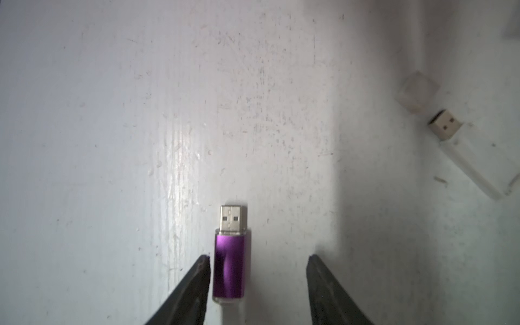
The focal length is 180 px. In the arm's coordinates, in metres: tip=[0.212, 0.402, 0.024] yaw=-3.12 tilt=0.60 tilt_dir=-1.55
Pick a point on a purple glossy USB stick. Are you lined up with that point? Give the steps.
Purple glossy USB stick: pixel (227, 270)
Spot straight below the gripper: (259, 257)
Offset right in the picture ≈ -0.017 m
Offset up in the picture ≈ -0.005 m
Picture right, in the arm's axes = (cos(yaw), sin(yaw)) = (cos(-3.12), sin(-3.12)) = (-1.000, -0.022)
Picture up, in the arm's axes = (-sin(yaw), cos(yaw)) = (0.022, -1.000)
Move = offset right × picture right + offset up × picture up = -0.017 × (-1.000, -0.022) + (-0.005) × (0.022, -1.000) = (0.017, 0.005) m
New position = tip + move = (0.212, 0.402) + (0.017, 0.005) = (0.229, 0.407) m
Distance to move = √(0.017² + 0.005²) = 0.018 m
Lined up (within 0.02 m)? 0.018 < 0.02, so yes
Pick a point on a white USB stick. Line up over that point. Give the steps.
White USB stick: pixel (464, 157)
Spot straight below the gripper: (259, 257)
Offset right in the picture ≈ 0.116 m
Offset up in the picture ≈ 0.054 m
Picture right, in the arm's axes = (cos(yaw), sin(yaw)) = (cos(-3.12), sin(-3.12)) = (-1.000, -0.022)
Picture up, in the arm's axes = (-sin(yaw), cos(yaw)) = (0.022, -1.000)
Move = offset right × picture right + offset up × picture up = 0.116 × (-1.000, -0.022) + 0.054 × (0.022, -1.000) = (-0.115, -0.057) m
New position = tip + move = (0.212, 0.402) + (-0.115, -0.057) = (0.097, 0.345) m
Distance to move = √((-0.115)² + (-0.057)²) = 0.128 m
Lined up before the move (within 0.02 m)? 0.128 ≥ 0.02, so no
